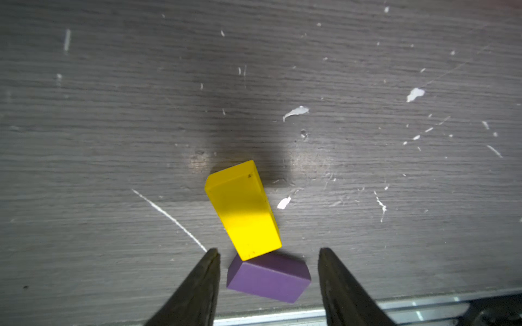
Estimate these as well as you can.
The real width of the yellow block is roughly 1.2 inches.
Along the camera's viewing axis, the yellow block is 4.0 inches out.
Judging from the image, the yellow block is about 2.4 inches long.
